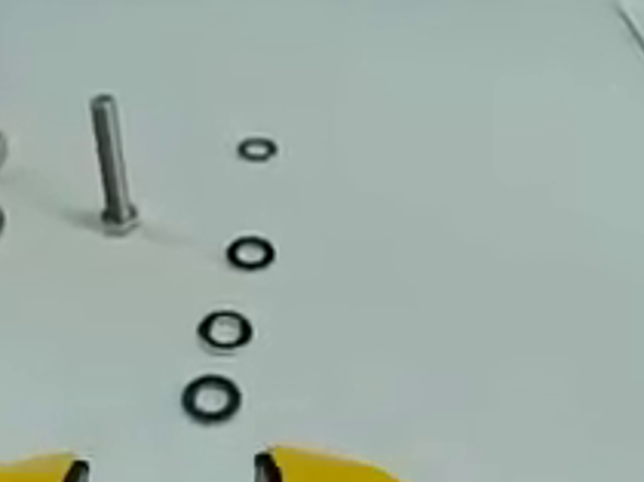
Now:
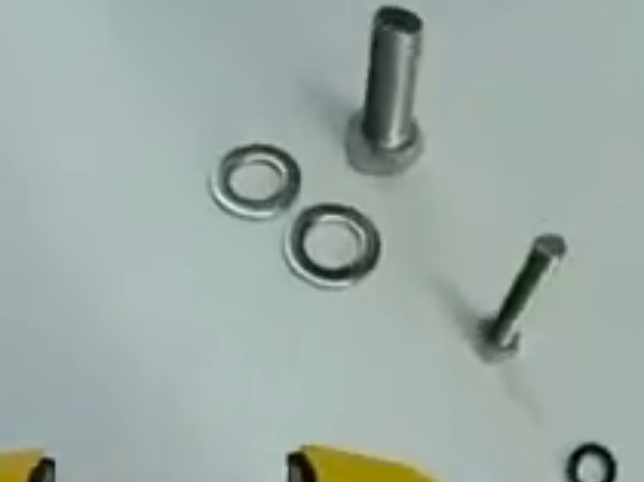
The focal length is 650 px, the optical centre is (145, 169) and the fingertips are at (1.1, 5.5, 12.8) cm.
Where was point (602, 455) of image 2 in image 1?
[255, 242]
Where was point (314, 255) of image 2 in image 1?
out of view
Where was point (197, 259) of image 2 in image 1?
out of view
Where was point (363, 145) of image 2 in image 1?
out of view
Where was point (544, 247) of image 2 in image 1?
[99, 104]
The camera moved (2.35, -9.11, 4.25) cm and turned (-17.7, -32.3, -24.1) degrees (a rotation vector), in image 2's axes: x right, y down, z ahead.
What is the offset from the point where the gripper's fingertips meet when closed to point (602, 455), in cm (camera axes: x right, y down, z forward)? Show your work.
Match in image 1: (255, 242)
Lens distortion: too large to triangulate
Depth by eye ≈ 15.9 cm
Right of the camera ≈ 15.1 cm
Down from the camera ≈ 9.5 cm
Offset = (right, down, depth) - fingertips = (15.1, 9.5, 15.9) - (1.1, 5.5, 12.8) = (14.0, 4.0, 3.1) cm
Is that point where the fingertips would close? no
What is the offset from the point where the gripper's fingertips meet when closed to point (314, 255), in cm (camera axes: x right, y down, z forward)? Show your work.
Match in image 1: out of view, so can't triangulate
Depth by eye ≈ 23.3 cm
Right of the camera ≈ 6.2 cm
Down from the camera ≈ 3.2 cm
Offset = (right, down, depth) - fingertips = (6.2, 3.2, 23.3) - (1.1, 5.5, 12.8) = (5.1, -2.3, 10.5) cm
Is that point where the fingertips would close? no
